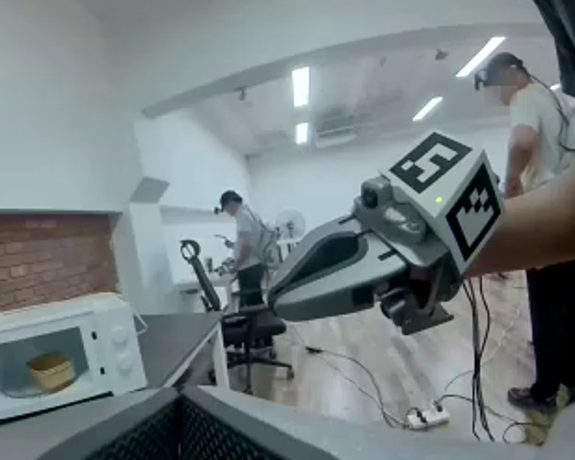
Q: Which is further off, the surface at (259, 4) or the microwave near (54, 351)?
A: The surface at (259, 4)
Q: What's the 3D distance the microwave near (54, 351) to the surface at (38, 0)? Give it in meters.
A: 1.96 m
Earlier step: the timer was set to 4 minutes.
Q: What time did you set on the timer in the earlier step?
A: 4 minutes
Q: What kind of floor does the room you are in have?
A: Light wood-look floor
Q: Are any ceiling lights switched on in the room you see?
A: Yes, they are on
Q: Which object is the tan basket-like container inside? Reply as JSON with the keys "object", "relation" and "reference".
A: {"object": "tan basket-like container", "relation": "in", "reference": "microwave"}
